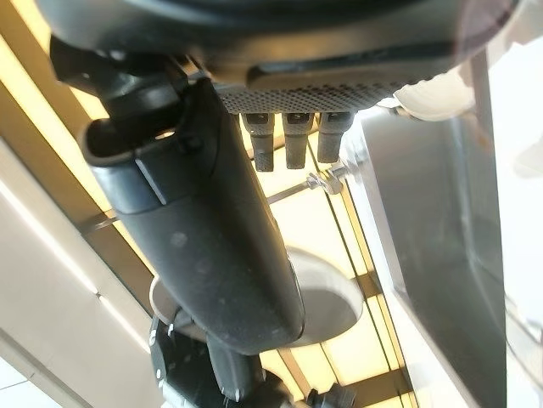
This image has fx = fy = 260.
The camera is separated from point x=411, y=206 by 20.9 inches.
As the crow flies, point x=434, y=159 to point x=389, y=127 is 4.4 inches.
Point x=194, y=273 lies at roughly 2.9 inches from the camera.
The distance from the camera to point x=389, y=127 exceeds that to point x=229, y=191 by 15.3 inches.
